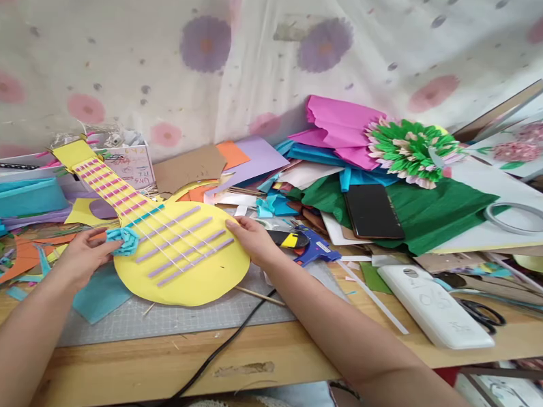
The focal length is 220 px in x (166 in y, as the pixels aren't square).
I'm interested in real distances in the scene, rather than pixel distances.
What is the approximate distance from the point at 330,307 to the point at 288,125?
0.519 meters

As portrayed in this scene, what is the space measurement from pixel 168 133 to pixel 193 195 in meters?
0.209

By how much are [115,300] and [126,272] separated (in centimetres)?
6.1

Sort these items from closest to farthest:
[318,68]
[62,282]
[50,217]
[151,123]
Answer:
[62,282]
[50,217]
[151,123]
[318,68]

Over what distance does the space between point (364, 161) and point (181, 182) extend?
1.270 feet

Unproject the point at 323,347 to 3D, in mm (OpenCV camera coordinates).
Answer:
(63, 242, 287)

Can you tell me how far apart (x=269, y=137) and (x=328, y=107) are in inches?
5.53

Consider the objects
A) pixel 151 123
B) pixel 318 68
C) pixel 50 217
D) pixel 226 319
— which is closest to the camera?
pixel 226 319

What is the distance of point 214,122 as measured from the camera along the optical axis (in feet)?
1.667

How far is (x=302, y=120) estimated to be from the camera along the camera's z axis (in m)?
0.592

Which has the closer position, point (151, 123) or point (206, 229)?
point (206, 229)

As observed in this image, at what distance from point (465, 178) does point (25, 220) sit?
907 millimetres

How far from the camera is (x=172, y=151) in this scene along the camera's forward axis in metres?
0.527

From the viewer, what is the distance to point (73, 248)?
0.717 feet

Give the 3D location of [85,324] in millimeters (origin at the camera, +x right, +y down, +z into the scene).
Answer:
(-254, 226, 225)

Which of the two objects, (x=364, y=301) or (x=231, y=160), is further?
(x=231, y=160)

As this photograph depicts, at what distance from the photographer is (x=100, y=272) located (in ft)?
0.907

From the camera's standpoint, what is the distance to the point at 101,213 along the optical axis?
36.7cm

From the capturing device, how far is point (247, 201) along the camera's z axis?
506 millimetres

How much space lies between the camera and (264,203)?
1.657 feet

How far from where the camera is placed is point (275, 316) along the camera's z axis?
0.322 meters

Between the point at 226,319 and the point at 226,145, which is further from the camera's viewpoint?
the point at 226,145

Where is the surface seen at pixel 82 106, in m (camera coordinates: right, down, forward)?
(-0.376, -0.269, 0.371)
